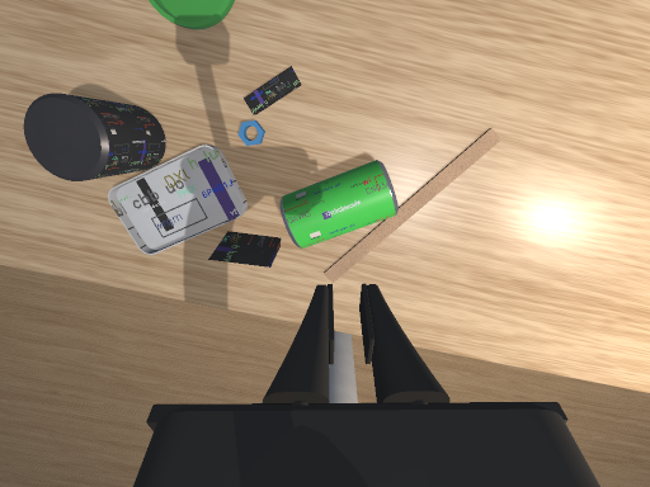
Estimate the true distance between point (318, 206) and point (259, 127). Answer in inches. 4.6
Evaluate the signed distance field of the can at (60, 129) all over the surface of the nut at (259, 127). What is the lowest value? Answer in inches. 3.5
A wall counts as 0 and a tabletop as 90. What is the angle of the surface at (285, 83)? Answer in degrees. 89
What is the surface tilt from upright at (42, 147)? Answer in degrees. 90
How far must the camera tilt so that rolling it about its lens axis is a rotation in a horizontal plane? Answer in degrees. 18
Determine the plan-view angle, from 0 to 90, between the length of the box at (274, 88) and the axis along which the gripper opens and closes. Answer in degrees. 30
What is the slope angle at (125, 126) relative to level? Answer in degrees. 90
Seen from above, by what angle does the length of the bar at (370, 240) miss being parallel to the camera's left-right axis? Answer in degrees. 44
